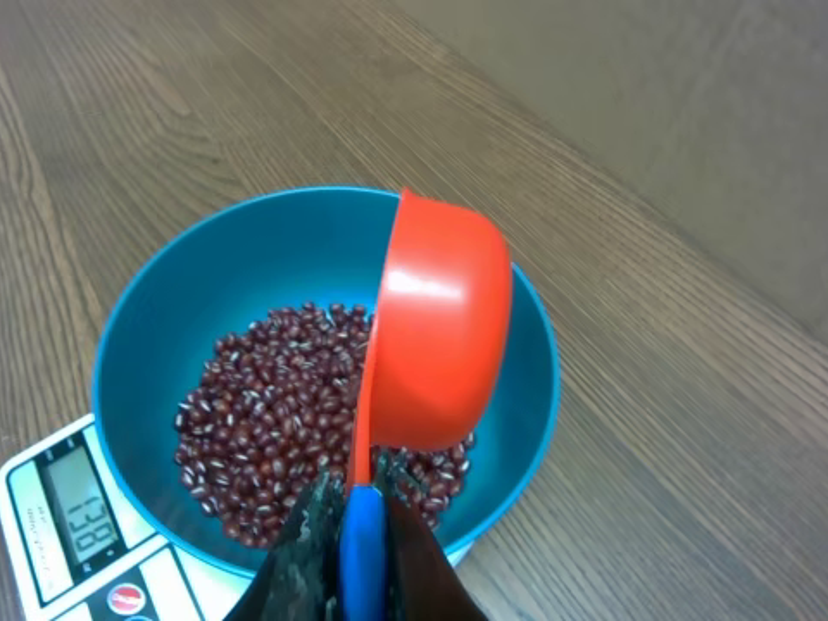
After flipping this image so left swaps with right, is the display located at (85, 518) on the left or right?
right
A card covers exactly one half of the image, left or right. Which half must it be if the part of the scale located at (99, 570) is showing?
right
